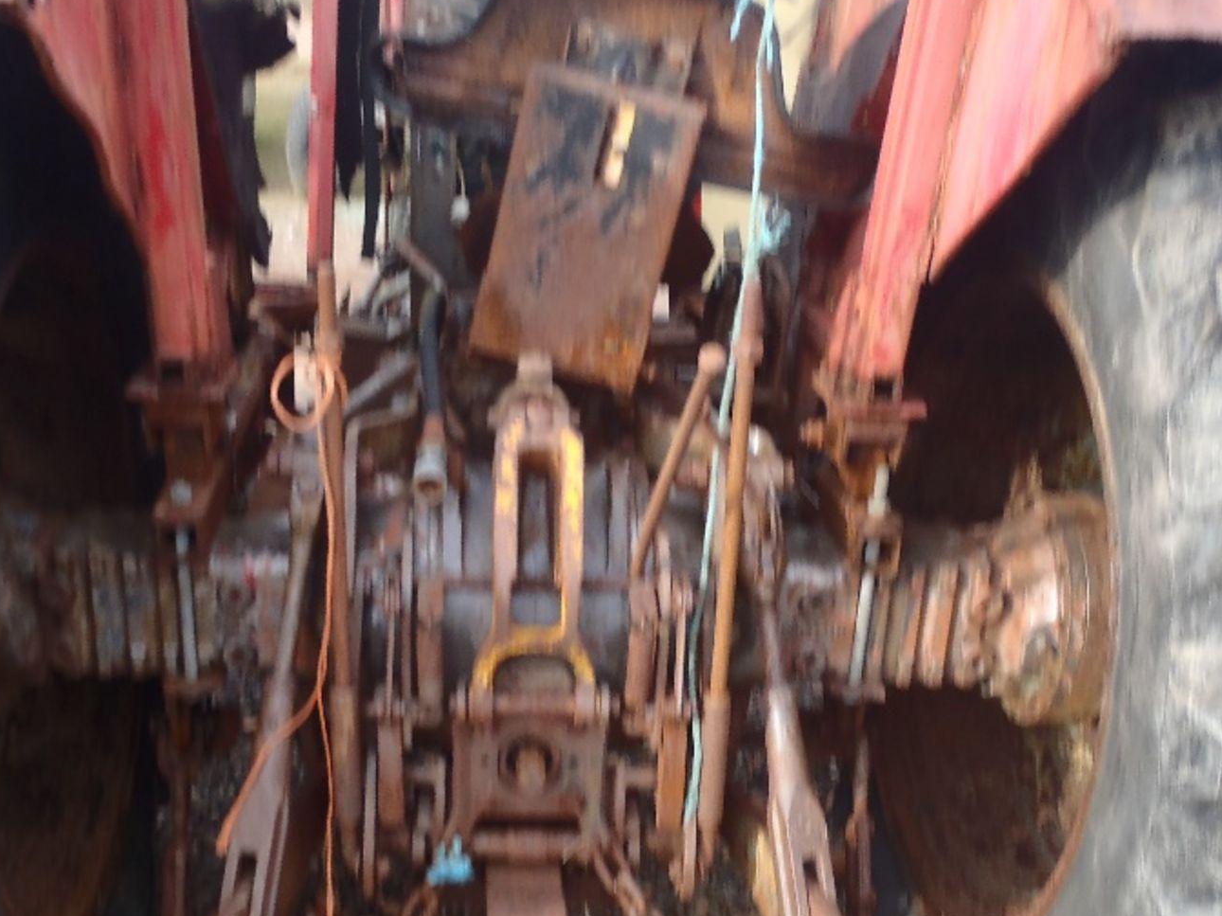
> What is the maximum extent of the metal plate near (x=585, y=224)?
Approx. 0.32 m.
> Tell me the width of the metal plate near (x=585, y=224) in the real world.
Approx. 0.19 m.
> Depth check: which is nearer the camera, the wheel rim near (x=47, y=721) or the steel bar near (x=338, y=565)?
The steel bar.
